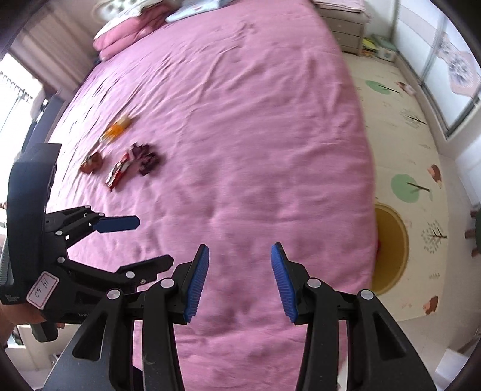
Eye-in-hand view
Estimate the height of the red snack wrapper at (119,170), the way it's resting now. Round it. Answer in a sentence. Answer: It stands 2 centimeters high.
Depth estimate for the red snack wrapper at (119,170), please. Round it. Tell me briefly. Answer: About 37 centimeters.
